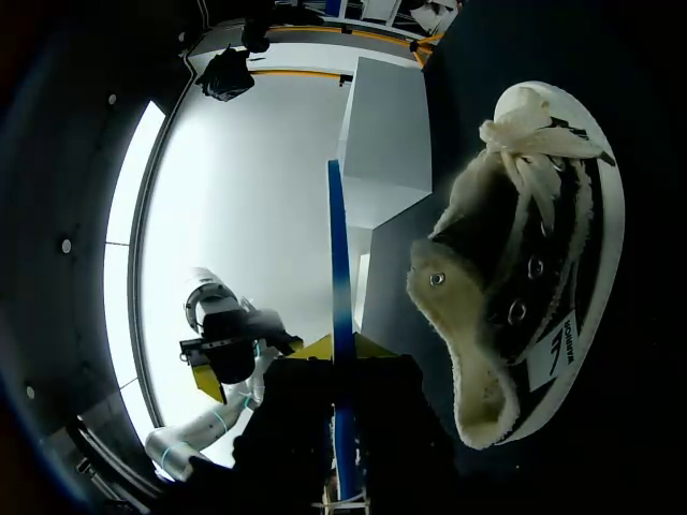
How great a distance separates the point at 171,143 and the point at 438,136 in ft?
7.418

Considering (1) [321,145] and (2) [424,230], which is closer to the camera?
(2) [424,230]

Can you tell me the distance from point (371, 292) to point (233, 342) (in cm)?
45.0

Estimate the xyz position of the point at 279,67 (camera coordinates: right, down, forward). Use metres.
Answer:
(-0.658, -1.874, 1.590)

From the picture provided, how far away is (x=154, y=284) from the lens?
54.44 inches

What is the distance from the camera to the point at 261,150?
152.8 cm

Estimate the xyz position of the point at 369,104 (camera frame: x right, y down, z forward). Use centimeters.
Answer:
(4.0, -25.3, 31.7)

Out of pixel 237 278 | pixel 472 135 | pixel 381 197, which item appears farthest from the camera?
pixel 237 278

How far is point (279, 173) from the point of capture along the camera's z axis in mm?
1543

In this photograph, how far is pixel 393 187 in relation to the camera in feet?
1.073

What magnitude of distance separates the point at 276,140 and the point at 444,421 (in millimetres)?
1860

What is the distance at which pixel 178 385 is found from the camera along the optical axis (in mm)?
1371

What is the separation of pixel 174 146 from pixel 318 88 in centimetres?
141.1

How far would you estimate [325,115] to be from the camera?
5.235 feet

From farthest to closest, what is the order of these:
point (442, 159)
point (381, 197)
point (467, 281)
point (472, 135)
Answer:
point (381, 197) → point (442, 159) → point (472, 135) → point (467, 281)

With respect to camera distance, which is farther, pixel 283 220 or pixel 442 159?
pixel 283 220

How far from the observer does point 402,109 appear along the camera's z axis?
32.6 centimetres

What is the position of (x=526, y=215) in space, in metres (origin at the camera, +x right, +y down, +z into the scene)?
(0.070, -0.016, 0.066)

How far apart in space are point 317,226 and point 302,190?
0.953 ft

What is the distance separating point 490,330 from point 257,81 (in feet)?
7.867

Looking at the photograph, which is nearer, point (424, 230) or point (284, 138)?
point (424, 230)

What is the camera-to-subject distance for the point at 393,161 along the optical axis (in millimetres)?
320

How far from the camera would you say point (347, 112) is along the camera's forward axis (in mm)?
533
